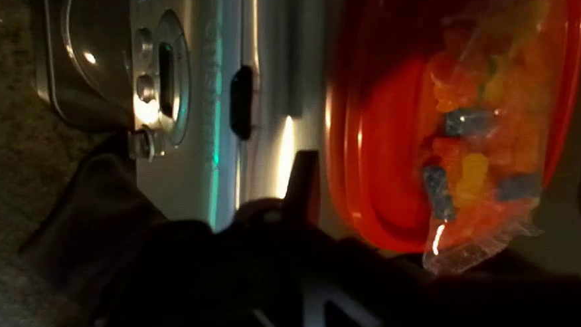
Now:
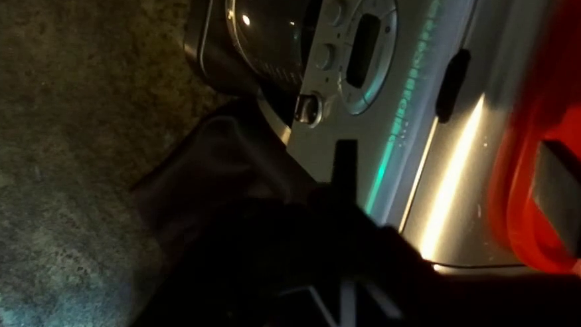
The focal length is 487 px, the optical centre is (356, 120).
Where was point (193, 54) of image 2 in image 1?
[47, 100]
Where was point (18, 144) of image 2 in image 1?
out of view
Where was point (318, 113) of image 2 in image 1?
[150, 147]
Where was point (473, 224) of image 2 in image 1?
hidden
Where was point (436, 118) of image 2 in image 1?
[236, 137]
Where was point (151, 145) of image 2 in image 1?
[30, 202]
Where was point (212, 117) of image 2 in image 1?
[90, 157]
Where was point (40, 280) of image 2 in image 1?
out of view
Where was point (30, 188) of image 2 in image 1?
out of view
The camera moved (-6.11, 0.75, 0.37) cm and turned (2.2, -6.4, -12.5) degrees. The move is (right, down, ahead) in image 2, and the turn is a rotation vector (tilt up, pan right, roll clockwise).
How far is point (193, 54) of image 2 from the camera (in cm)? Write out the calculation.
Same point in image 1: (47, 100)
Lens distortion: small
With the camera's turn undone = (47, 100) rotated by (-2.2, 6.4, 12.5) degrees = (128, 63)
Disparity in x = 128 - 193 = -65 px
Pixels from centre = 128 - 356 = -228 px
Depth = (focal length * move right - pixels from centre * move ahead) / disparity = (487 * (-6.11) - (-228) * 0.37) / (-65) = (-2975.57 - (-84.36)) / (-65) = -2891.21 / (-65) = 44.5 cm
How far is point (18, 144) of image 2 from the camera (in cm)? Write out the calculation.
Same point in image 1: out of view, so can't triangulate
Depth: about 42.3 cm
